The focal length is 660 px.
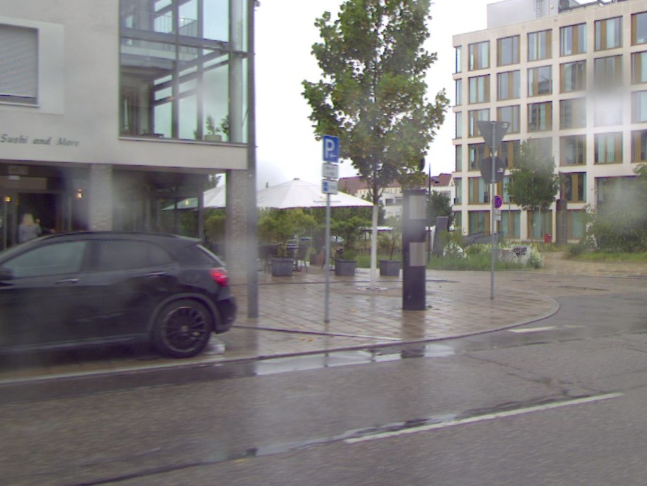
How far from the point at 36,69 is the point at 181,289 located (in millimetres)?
10684

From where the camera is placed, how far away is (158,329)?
8047mm

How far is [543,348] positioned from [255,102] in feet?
18.8

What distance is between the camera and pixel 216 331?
8382 millimetres

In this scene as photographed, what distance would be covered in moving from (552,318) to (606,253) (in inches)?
1114

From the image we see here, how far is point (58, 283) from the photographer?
7.63 metres

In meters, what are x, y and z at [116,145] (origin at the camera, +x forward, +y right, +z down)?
(17.44, -5.25, -2.40)

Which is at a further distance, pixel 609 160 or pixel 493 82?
pixel 493 82

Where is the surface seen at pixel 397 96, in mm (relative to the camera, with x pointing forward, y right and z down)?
(14618, 1660, -3141)

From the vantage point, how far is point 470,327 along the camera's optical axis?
9970 millimetres

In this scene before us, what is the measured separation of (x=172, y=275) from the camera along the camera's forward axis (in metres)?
8.41

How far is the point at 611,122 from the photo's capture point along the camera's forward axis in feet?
184

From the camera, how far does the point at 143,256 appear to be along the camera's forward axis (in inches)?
325

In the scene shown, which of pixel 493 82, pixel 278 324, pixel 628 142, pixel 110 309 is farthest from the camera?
pixel 493 82

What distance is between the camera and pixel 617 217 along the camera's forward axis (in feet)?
129

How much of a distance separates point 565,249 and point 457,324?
1393 inches

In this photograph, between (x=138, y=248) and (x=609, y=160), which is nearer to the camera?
(x=138, y=248)

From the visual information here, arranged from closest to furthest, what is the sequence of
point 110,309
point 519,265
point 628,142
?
point 110,309 → point 519,265 → point 628,142

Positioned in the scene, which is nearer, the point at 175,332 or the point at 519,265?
the point at 175,332

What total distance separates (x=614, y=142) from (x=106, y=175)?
5029 centimetres

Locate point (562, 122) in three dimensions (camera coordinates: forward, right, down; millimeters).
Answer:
(59307, 22092, -10647)

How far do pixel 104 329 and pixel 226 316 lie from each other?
1417mm

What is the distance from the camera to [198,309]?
8.34m
